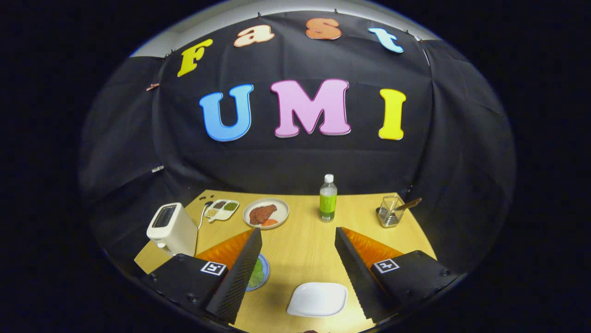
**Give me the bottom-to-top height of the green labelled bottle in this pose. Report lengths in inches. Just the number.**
8.3

